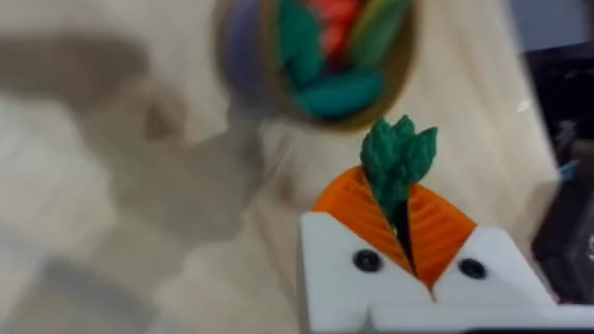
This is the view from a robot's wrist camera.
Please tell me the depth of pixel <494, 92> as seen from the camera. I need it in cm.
56.5
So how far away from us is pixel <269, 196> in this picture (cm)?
36.3
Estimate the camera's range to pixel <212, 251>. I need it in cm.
33.5
